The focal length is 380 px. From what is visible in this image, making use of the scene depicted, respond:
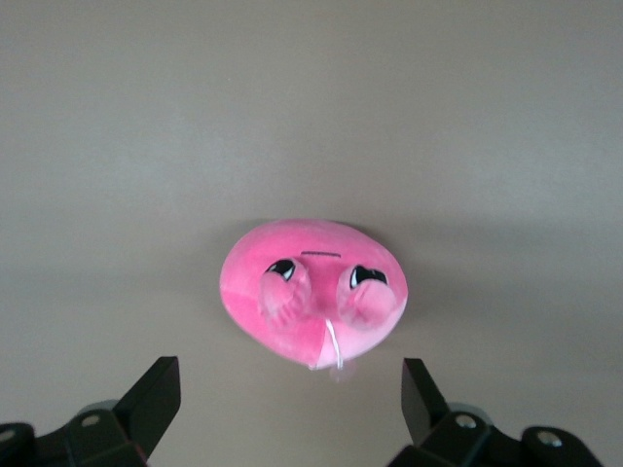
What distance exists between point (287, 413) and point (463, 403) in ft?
0.732

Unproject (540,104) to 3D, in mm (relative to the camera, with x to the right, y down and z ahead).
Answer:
(259, -152, 428)

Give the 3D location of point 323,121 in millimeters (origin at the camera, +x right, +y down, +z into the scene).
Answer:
(10, -134, 434)

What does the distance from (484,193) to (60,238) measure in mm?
512

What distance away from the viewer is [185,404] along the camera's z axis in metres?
0.481

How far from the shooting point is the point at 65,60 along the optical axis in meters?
0.431

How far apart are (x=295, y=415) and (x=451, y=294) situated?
0.817ft

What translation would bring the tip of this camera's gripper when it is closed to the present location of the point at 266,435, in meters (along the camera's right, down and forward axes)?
(-0.052, 0.193, 0.319)

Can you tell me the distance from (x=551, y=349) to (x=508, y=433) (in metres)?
0.121

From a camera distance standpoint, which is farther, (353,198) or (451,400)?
(451,400)

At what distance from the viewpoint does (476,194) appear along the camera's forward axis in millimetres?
442

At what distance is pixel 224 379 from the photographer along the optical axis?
0.476 metres

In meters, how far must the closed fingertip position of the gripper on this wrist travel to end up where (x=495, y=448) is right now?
0.087

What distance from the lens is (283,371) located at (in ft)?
1.551

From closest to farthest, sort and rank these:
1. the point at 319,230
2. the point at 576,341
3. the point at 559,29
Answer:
the point at 319,230, the point at 559,29, the point at 576,341

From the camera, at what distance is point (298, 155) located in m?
0.440

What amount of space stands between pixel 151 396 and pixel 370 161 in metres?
0.365

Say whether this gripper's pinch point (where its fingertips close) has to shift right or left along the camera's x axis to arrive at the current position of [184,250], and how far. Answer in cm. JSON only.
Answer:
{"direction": "left", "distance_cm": 14.7}

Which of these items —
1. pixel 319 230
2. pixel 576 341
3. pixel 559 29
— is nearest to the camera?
pixel 319 230

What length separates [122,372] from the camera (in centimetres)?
47.6

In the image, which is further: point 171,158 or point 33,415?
point 33,415

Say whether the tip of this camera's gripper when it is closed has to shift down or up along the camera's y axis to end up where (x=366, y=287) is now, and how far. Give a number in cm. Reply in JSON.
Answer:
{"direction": "up", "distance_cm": 2.6}

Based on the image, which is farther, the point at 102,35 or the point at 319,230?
the point at 102,35

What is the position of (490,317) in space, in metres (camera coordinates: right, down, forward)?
(0.215, 0.098, 0.460)

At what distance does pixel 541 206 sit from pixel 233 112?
37.8 centimetres

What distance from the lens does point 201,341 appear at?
1.542 feet

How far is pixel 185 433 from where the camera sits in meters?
0.485
